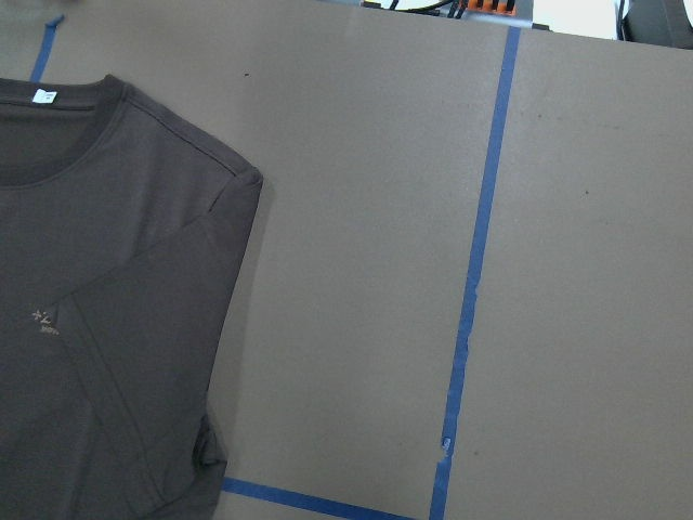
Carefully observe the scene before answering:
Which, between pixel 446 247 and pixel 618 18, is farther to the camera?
pixel 618 18

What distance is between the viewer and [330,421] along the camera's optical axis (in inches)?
14.51

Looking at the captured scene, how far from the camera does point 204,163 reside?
414 mm

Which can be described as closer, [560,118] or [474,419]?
[474,419]

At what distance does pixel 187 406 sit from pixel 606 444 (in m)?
0.304

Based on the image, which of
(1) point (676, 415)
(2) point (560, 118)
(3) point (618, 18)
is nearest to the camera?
(1) point (676, 415)

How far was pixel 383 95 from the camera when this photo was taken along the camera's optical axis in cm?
41.9

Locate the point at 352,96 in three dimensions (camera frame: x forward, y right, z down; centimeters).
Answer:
(42.0, 0.4, -13.5)

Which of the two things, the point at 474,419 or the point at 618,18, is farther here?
the point at 618,18

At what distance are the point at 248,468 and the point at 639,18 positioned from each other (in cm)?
55.3

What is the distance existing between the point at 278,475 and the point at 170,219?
0.215 m

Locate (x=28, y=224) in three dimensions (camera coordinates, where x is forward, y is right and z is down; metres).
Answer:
(0.413, -0.264, -0.028)

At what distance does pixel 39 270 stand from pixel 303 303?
217 mm

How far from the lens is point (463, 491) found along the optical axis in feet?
1.162

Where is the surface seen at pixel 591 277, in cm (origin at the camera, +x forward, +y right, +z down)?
(38.0, 18.5, 1.5)

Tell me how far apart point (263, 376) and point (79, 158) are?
9.52 inches

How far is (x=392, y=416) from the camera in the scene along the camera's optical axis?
367 mm

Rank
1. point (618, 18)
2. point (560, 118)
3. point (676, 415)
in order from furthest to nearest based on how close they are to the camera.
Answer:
point (618, 18), point (560, 118), point (676, 415)

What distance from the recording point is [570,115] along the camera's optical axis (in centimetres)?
40.6

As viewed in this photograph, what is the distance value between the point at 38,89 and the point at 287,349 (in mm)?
317

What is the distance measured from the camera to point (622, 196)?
1.282 feet

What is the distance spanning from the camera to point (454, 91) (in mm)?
416

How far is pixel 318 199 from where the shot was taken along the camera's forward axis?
0.404m
